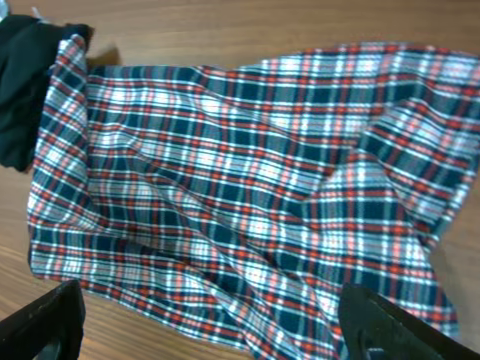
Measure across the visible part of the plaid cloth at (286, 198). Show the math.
Actual span ~ 52.1 cm
Edges: (30, 193), (460, 203)
Span in the image = sqrt((460 - 30)**2 + (203 - 193)**2) = 430 px
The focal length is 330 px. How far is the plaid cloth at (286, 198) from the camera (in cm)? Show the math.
Depth = focal length * actual span / span in the image = 330 * 52.1 / 430 = 40.0 cm
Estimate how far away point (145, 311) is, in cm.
40.8
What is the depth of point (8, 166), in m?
0.543
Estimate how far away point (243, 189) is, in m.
0.405
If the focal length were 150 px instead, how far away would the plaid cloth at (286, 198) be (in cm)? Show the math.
Depth = focal length * actual span / span in the image = 150 * 52.1 / 430 = 18.2 cm
